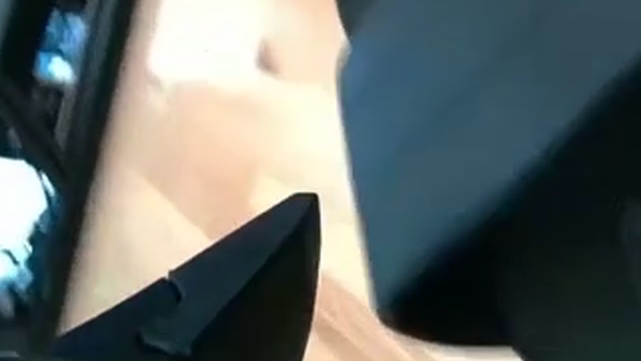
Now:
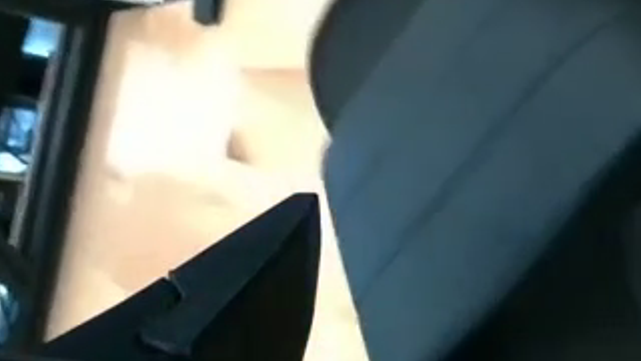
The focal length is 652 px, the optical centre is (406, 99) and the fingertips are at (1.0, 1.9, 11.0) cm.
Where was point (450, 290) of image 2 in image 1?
[447, 199]
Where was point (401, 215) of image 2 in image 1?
[404, 124]
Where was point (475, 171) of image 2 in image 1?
[480, 85]
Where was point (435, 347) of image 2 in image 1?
[431, 251]
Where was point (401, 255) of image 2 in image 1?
[402, 165]
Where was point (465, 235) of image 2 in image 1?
[464, 147]
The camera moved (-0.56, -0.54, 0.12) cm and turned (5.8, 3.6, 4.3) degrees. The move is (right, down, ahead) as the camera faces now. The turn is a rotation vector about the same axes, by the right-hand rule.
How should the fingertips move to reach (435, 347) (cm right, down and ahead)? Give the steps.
In image 1: (431, 251)
Lens distortion: small
Corrected for the turn = (431, 251) rotated by (-5.8, -3.6, -4.3) degrees = (404, 321)
Disparity in x = 404 - 435 = -31 px
Pixels from centre = 404 - 406 = -2 px
Depth = (focal length * move right - pixels from centre * move ahead) / disparity = (652 * (-0.56) - (-2) * 0.12) / (-31) = (-365.12 - (-0.24)) / (-31) = -364.88 / (-31) = 11.8 cm
Right of the camera = (x - centre x) * depth / focal length = (435 - 406) * 11.8 / 652 = 0.5 cm
Down from the camera = (y - centre y) * depth / focal length = (347 - 99) * 11.8 / 652 = 4.5 cm
Offset = (right, down, depth) - fingertips = (0.5, 4.5, 11.8) - (1.0, 1.9, 11.0) = (-0.5, 2.6, 0.8) cm
Is that point where the fingertips would close? no
